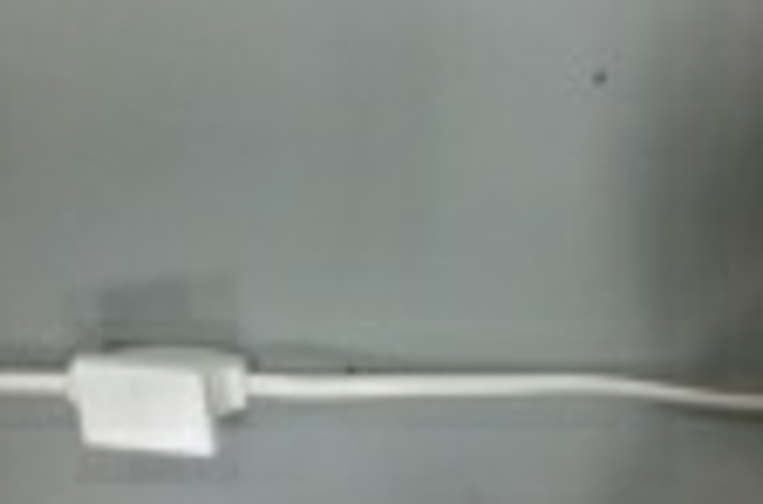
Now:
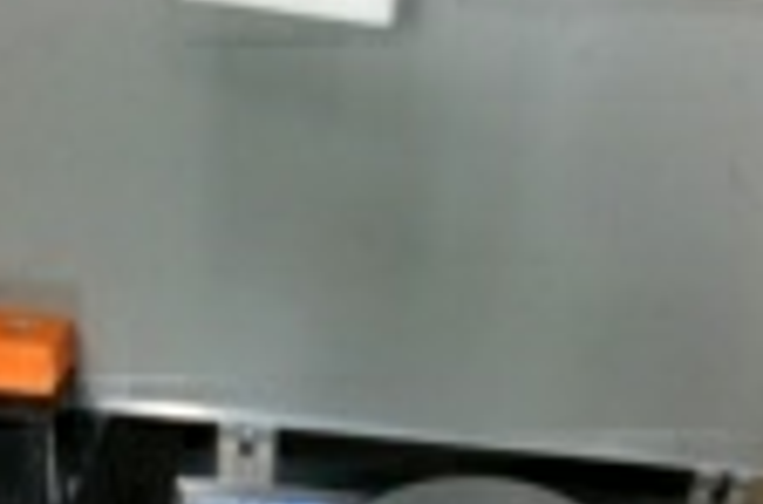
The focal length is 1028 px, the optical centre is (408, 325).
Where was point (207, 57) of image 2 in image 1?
[113, 455]
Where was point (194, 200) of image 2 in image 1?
out of view
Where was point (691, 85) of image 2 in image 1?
[428, 439]
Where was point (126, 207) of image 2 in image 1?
out of view
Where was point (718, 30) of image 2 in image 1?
[437, 407]
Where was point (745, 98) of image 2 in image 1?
[465, 444]
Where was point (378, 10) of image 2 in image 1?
[204, 444]
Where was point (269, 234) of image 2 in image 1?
out of view
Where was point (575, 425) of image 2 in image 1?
out of view
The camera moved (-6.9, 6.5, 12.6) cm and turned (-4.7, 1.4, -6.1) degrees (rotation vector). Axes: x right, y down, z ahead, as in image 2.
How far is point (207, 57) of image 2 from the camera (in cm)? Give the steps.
In image 1: (113, 455)
Lens distortion: small
With the camera's turn undone = (113, 455) rotated by (4.7, -1.4, 6.1) degrees = (80, 337)
Shift in y = 337 - 57 = 280 px
Pixels from centre = 337 - 325 = 12 px
Depth = (focal length * move down - pixels from centre * move ahead) / shift = (1028 * 6.5 - 12 * 12.6) / 280 = (6682 - 151.2) / 280 = 6530.8 / 280 = 23.3 cm
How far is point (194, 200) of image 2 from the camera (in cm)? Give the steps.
In image 1: out of view, so can't triangulate
Depth: about 25.3 cm
